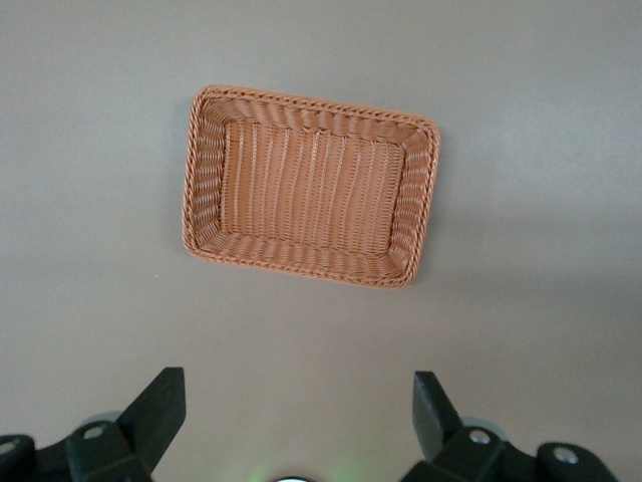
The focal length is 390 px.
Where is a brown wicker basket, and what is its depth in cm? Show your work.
Location: (306, 186)
Endpoints: (186, 167), (428, 206)
Span in the image = √((428 - 186)² + (206 - 167)²) = 245 px
Physical span ≈ 34.4 cm
Distance = focal length · physical span / span in the image = 390 · 34.4 / 245 = 54.8 cm
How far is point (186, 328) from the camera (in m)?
0.655
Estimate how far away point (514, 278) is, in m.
0.621
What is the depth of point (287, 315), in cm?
64.5
